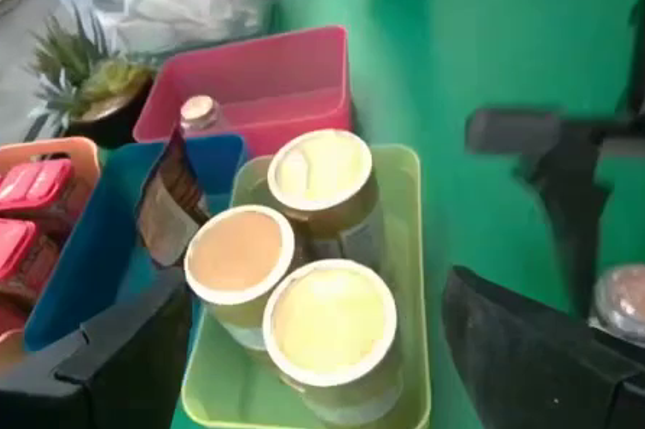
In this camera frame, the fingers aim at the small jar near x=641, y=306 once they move down.
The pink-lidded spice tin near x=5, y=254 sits 0.333 m from the gripper's fingertips.
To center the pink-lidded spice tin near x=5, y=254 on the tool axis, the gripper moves 0.218 m left and 0.100 m down.
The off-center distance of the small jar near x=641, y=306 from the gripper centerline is 0.174 m right.
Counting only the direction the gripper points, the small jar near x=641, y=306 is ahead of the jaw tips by 0.105 m.
